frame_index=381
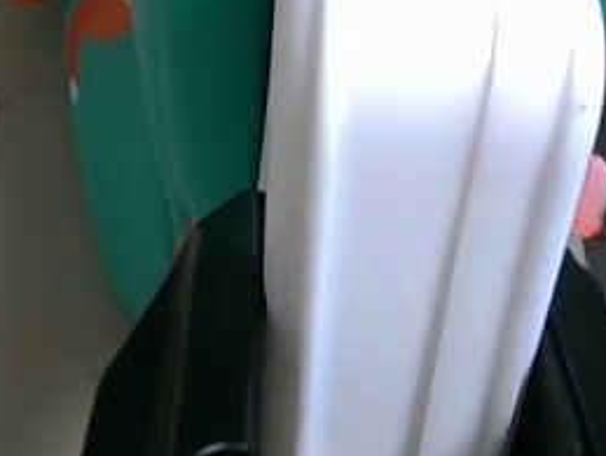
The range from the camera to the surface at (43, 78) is 33.1 centimetres.
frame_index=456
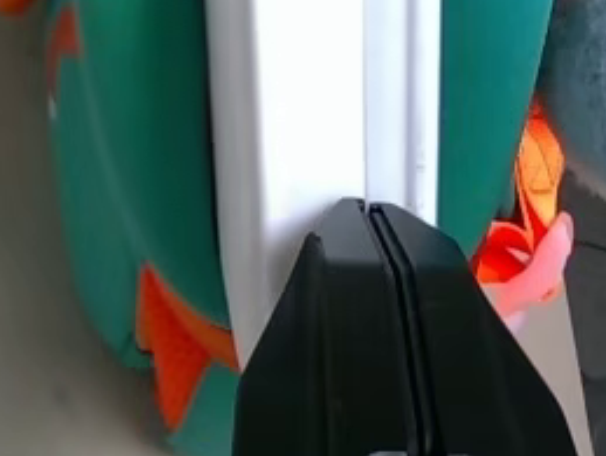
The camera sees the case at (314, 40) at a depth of 12.7 centimetres.
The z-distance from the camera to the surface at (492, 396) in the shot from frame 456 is 9.2 centimetres.
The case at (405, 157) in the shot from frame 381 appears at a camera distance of 8.3 centimetres.
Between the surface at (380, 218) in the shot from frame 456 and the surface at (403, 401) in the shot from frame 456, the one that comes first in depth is the surface at (403, 401) in the shot from frame 456.
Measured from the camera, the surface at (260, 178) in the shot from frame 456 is 12.3 centimetres away.
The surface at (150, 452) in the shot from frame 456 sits 28.6 centimetres from the camera.
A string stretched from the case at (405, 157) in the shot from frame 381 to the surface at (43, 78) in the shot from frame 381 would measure 27.3 centimetres.
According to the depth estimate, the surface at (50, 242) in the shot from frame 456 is 31.1 centimetres from the camera.
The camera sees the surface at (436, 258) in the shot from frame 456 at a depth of 11.1 centimetres.
